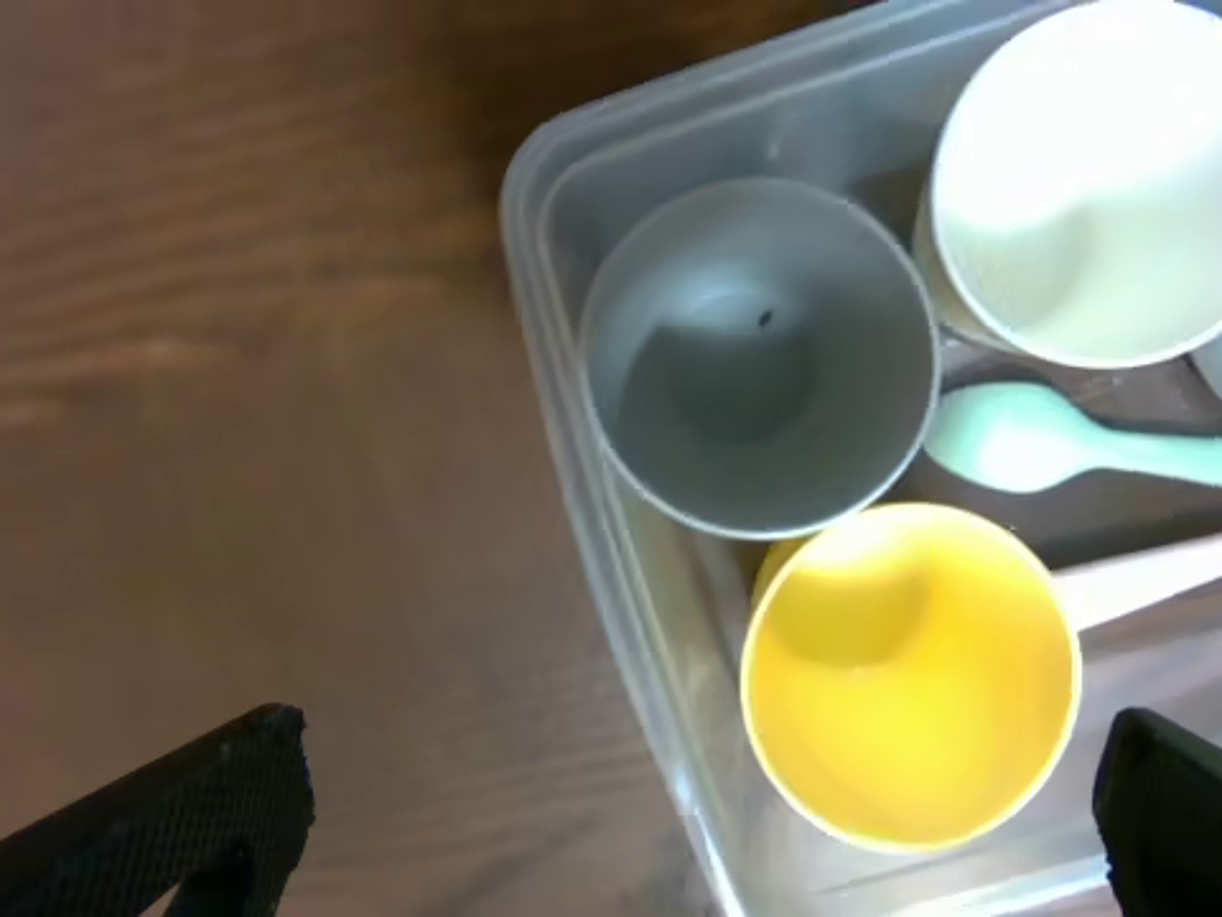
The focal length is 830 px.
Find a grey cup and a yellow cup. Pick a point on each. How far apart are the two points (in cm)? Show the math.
Grey cup: pixel (762, 340), depth ≈ 22.1 cm
Yellow cup: pixel (915, 650), depth ≈ 21.0 cm
Difference across the image ≈ 8.9 cm
Depth difference = 22.1 − 21.0 = 1.1 cm
Total distance = √(difference across the image² + depth difference²) = √(8.9² + 1.1²) = 9.0 cm
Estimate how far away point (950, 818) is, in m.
0.187
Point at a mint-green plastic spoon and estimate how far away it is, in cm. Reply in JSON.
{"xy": [1017, 441], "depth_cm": 25.1}
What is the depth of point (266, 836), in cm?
9.0
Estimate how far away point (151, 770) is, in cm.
7.7
